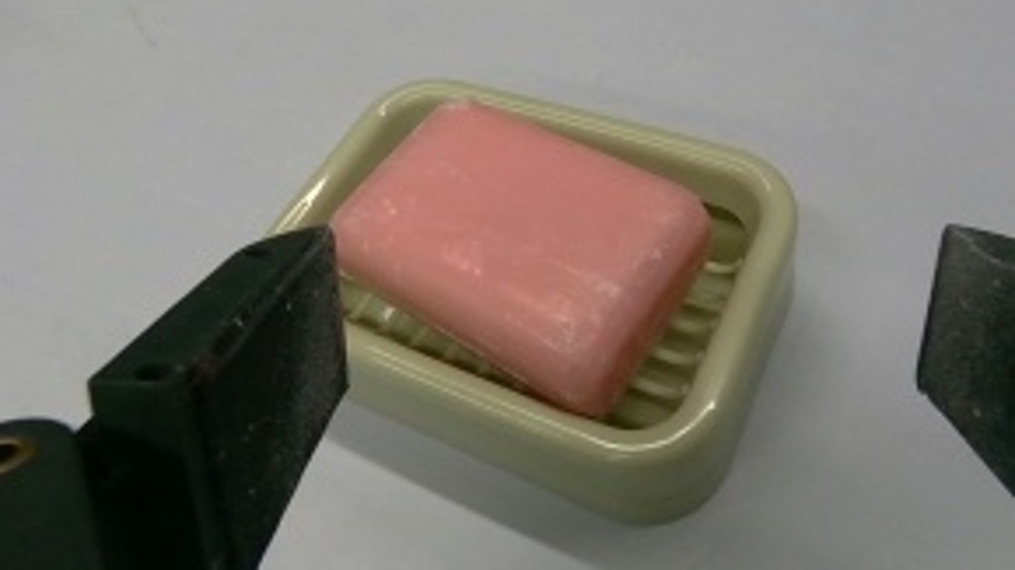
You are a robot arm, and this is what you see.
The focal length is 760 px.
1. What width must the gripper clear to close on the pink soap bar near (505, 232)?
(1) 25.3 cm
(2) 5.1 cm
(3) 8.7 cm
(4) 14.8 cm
(2) 5.1 cm
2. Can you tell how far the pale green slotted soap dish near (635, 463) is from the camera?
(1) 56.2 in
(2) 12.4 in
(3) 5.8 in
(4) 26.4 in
(3) 5.8 in
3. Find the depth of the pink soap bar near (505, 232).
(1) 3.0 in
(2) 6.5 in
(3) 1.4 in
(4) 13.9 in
(2) 6.5 in
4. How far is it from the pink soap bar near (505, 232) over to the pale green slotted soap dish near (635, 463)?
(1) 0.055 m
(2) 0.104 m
(1) 0.055 m
